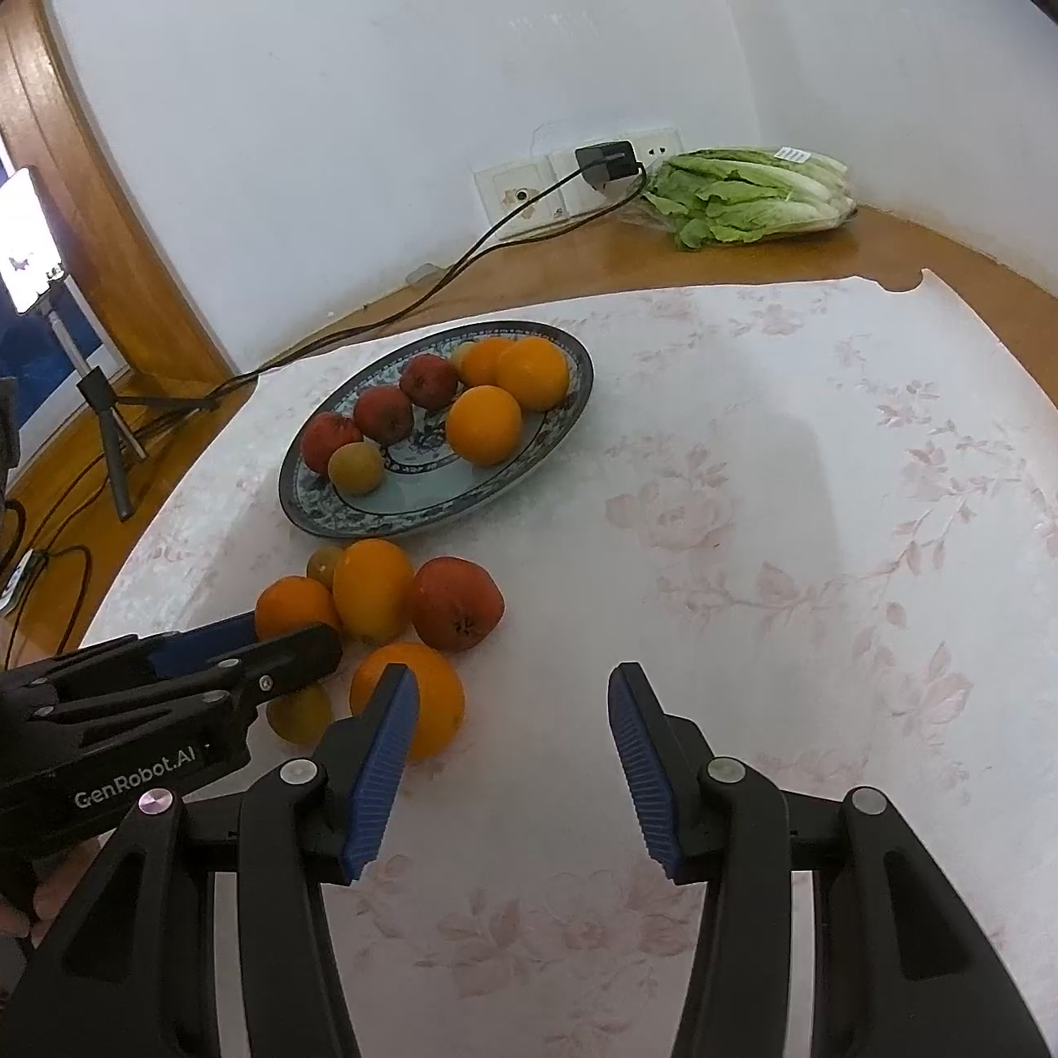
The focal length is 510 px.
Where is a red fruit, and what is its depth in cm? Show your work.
Position in the image: (454, 601)
Edges: (418, 570), (485, 637)
Size in the image = sqrt((485 - 418)^2 + (637 - 570)^2) = 95 px
True size: about 3.2 cm
Depth = focal length * true size / size in the image = 510 * 3.2 / 95 = 17.2 cm
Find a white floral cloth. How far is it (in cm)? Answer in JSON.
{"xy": [851, 545], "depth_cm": 15.0}
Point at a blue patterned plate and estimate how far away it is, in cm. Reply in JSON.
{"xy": [431, 487], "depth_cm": 23.0}
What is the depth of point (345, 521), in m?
0.227
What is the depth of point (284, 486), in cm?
24.6
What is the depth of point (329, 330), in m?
0.476
